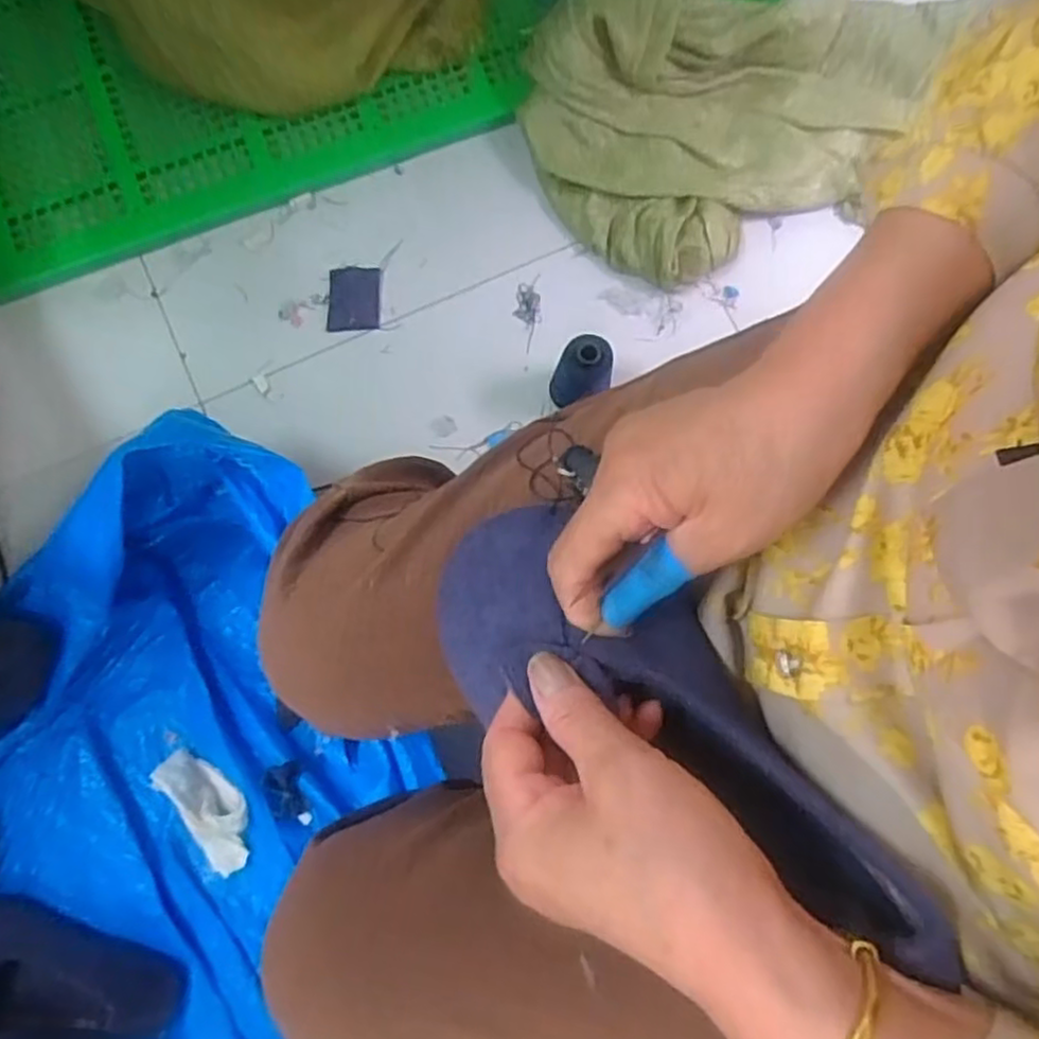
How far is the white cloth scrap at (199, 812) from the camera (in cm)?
73.2
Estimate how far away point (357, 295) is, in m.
0.844
